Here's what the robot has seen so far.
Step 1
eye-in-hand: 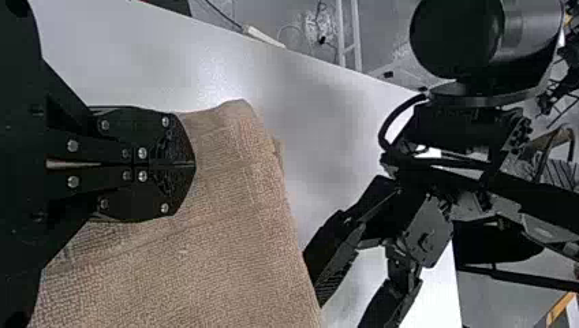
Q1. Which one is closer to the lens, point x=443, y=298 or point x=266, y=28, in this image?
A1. point x=443, y=298

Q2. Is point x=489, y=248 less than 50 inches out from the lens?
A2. nope

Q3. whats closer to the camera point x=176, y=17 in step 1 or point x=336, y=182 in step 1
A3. point x=176, y=17 in step 1

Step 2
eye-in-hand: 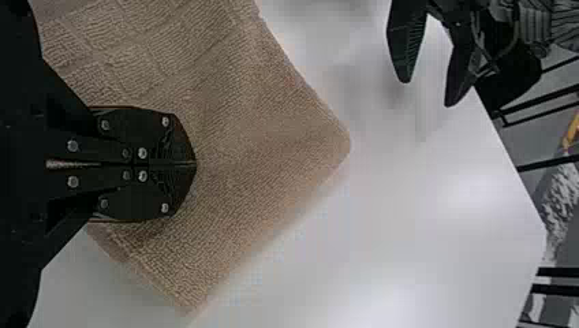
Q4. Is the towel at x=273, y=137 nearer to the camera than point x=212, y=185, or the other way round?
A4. point x=212, y=185

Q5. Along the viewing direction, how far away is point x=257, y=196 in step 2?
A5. 9.1 inches

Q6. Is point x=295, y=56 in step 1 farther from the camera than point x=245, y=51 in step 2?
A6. yep

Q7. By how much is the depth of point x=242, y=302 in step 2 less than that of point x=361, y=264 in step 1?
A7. 4.9 inches

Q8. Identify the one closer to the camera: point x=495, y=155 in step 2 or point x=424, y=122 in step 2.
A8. point x=424, y=122 in step 2

